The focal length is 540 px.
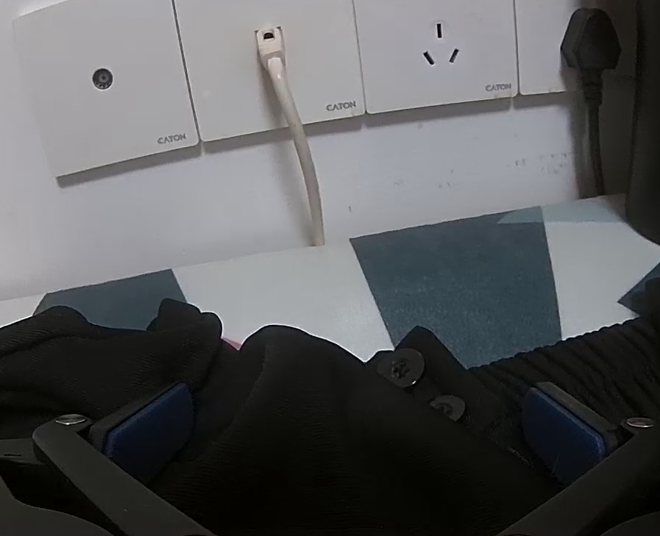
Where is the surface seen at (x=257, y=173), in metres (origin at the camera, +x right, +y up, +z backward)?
(-0.039, 0.051, -0.294)

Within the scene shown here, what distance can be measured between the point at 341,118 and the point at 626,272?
6.45 inches

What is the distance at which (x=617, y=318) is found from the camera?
0.703 ft

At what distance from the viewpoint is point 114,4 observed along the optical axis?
0.237 meters

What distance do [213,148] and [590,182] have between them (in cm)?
22.9

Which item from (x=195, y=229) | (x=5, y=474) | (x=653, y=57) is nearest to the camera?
(x=5, y=474)

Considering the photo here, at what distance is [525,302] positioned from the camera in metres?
0.233

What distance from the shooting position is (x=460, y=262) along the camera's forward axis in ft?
0.881

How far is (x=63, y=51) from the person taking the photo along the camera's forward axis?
0.244m

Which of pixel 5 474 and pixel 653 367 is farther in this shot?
pixel 653 367

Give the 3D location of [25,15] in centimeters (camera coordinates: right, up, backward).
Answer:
(-15.8, 12.8, -23.2)

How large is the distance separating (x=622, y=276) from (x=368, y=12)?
179 mm

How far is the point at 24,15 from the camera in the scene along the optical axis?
232mm

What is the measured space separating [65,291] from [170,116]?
4.72 inches

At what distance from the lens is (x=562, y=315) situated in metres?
0.222

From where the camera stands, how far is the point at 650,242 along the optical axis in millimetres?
259

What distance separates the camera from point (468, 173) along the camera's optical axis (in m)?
0.308

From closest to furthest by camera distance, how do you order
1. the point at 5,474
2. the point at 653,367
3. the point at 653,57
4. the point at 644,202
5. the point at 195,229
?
the point at 5,474 → the point at 653,367 → the point at 653,57 → the point at 644,202 → the point at 195,229

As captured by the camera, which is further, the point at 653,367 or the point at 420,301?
the point at 420,301

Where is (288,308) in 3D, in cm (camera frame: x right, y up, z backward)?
(-2.0, -1.9, -25.7)

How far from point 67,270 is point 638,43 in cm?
34.0

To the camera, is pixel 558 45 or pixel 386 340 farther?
pixel 558 45

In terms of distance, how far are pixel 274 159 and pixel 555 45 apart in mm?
169
